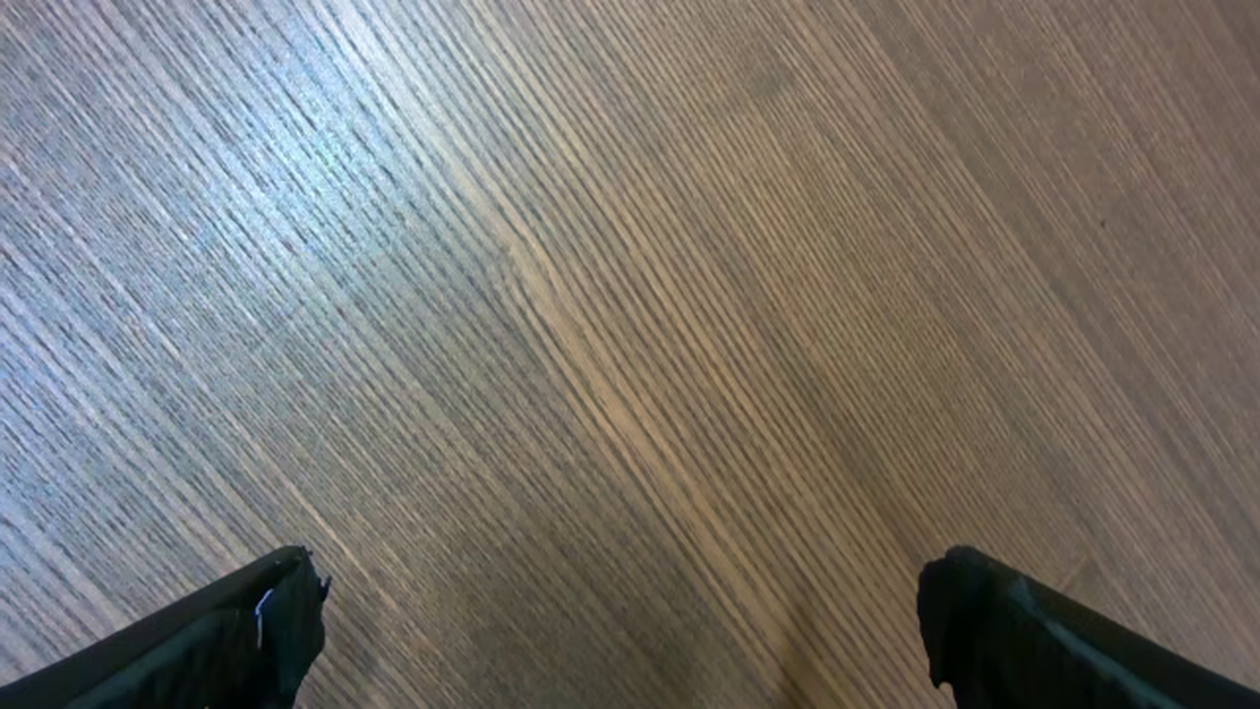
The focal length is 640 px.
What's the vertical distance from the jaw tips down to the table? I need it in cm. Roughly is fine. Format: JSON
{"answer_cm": 5}
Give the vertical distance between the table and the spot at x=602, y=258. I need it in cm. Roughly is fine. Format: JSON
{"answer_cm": 0}
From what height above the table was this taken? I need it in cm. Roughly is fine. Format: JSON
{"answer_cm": 14}
